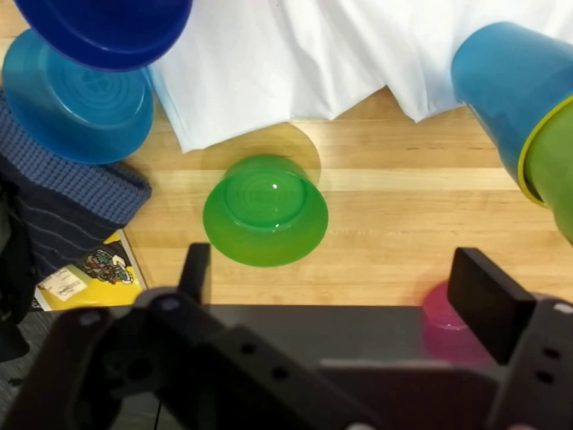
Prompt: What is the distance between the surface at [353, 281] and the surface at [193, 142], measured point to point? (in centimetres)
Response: roughly 26.1 centimetres

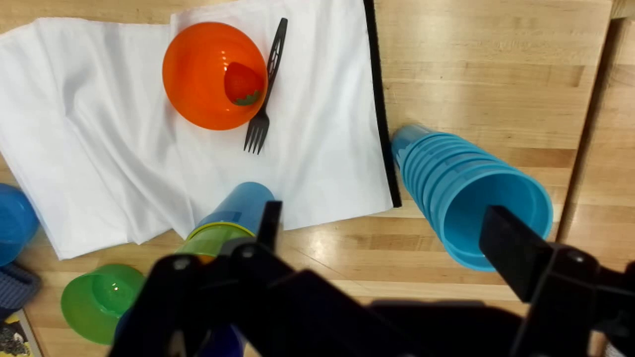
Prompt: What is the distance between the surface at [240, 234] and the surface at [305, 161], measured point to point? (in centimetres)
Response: roughly 16.3 centimetres

